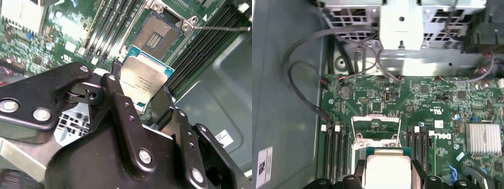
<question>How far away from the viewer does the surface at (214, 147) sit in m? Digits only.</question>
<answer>0.100</answer>
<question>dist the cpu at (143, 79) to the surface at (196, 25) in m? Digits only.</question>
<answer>0.117</answer>
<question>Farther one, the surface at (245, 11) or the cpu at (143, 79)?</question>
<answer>surface at (245, 11)</answer>
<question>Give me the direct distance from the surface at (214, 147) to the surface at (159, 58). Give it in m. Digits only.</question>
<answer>0.150</answer>
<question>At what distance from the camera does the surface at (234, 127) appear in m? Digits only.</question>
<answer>0.158</answer>
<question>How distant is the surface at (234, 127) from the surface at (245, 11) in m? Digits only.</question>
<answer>0.129</answer>
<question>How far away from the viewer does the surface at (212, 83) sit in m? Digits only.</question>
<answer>0.210</answer>
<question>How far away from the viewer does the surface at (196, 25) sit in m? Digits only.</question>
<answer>0.197</answer>
